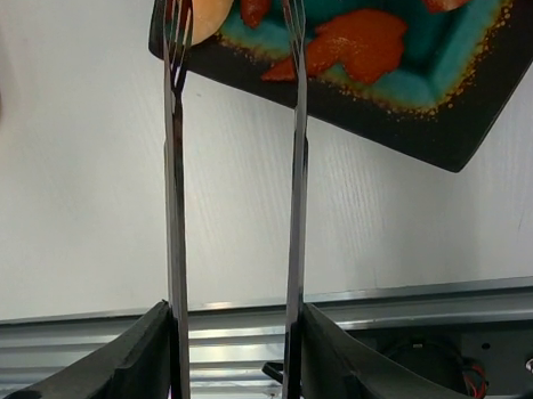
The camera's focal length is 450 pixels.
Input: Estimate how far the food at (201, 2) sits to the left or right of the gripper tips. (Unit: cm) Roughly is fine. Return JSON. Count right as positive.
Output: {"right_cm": -2}
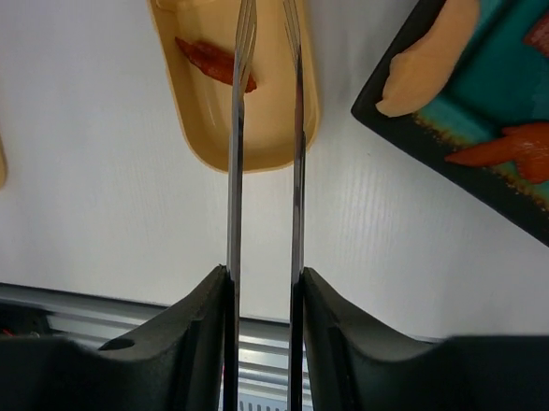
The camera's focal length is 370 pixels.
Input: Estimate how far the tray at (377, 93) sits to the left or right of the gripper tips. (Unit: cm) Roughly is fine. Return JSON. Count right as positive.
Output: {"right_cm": 8}
